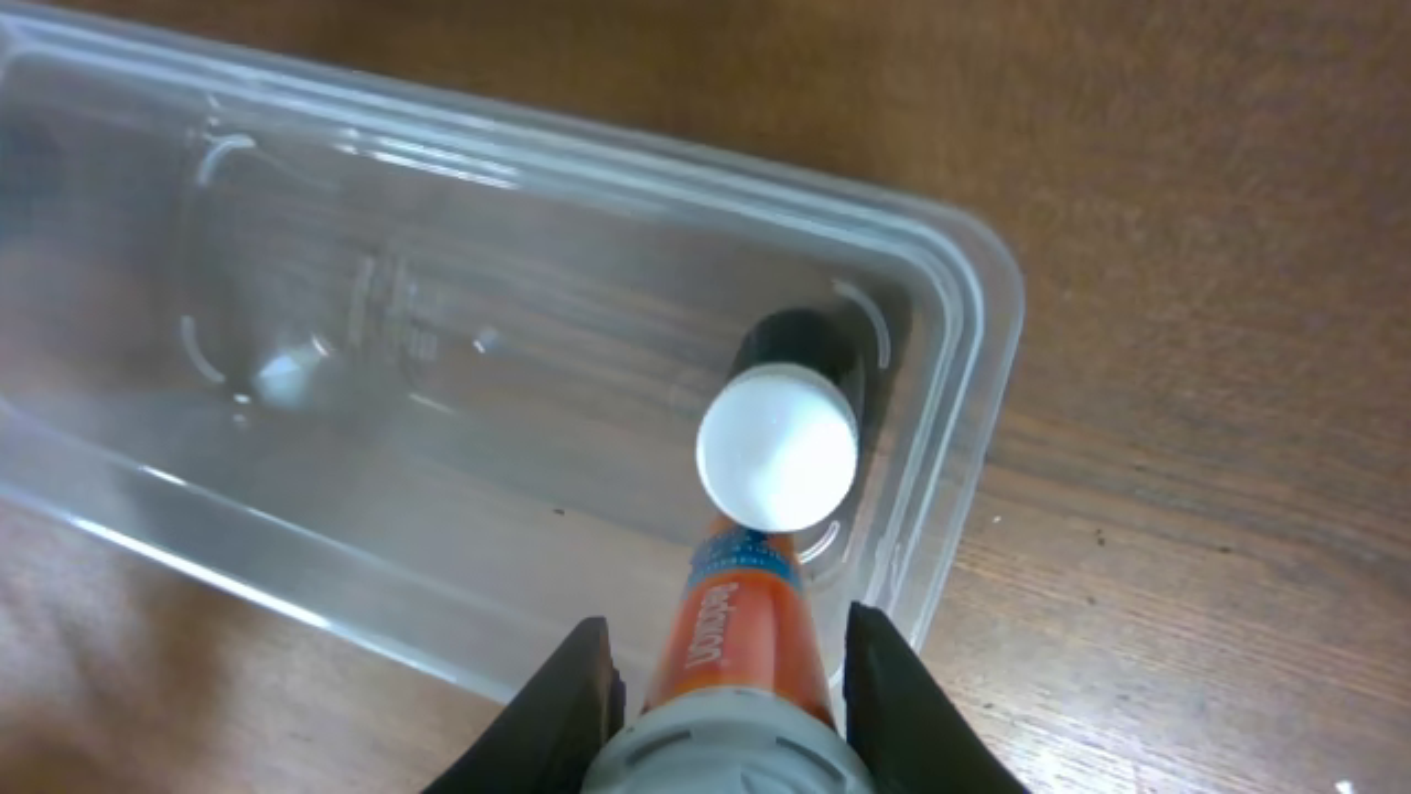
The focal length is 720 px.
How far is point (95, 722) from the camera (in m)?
0.35
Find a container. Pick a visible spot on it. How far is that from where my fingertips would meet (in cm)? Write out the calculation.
Where the fingertips would meet: pixel (697, 657), depth ≈ 9.5 cm
Container: pixel (384, 298), depth ≈ 28.0 cm
Ahead = object depth - fingertip depth = 28.0 - 9.5 = 18.5 cm
Right of the fingertips ≈ -12.3 cm
Down from the fingertips ≈ -7.2 cm
Distance = √(ahead² + right² + down²) = √(18.5² + (-12.3)² + (-7.2)²) = 23.4 cm
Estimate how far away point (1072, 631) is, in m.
0.23
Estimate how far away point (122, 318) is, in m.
0.31
